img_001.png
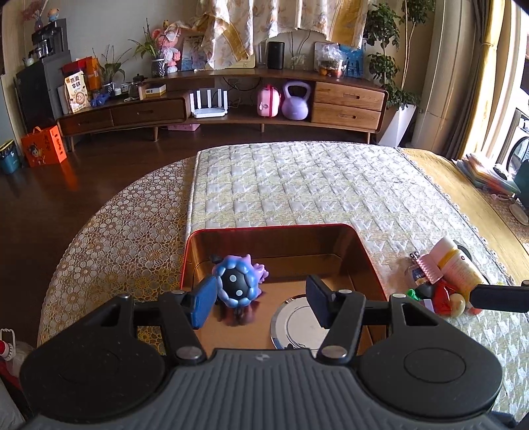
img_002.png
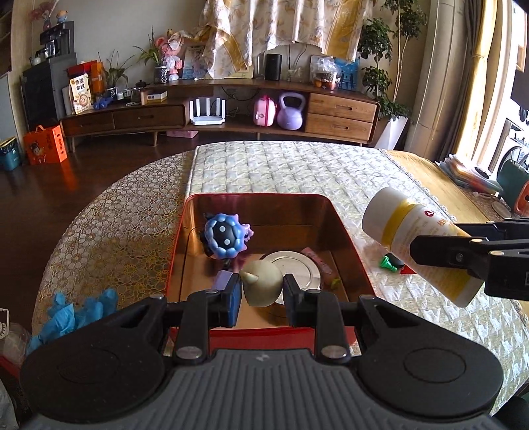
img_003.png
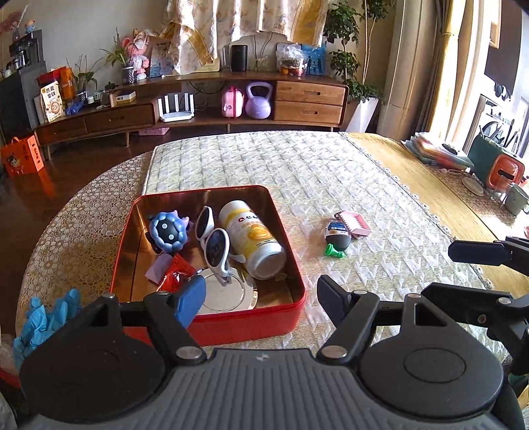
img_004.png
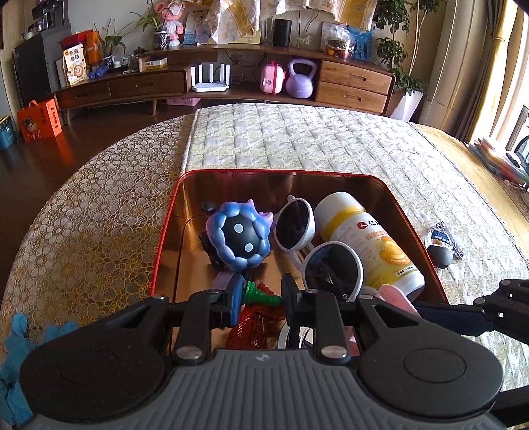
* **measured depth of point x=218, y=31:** 127 cm
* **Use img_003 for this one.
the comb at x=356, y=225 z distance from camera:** 35 cm
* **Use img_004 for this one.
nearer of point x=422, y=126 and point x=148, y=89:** point x=422, y=126
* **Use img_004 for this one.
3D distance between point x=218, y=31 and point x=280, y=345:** 177 cm
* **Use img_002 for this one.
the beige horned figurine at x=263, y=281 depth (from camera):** 14 cm
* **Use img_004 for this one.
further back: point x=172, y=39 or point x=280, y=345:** point x=172, y=39
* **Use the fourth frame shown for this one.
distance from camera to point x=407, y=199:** 29 cm
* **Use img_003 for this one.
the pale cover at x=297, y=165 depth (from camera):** 50 cm
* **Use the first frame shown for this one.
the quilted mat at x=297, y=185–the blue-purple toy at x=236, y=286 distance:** 25 cm
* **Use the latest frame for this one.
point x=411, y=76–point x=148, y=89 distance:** 182 cm
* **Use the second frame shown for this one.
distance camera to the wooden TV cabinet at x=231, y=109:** 181 cm
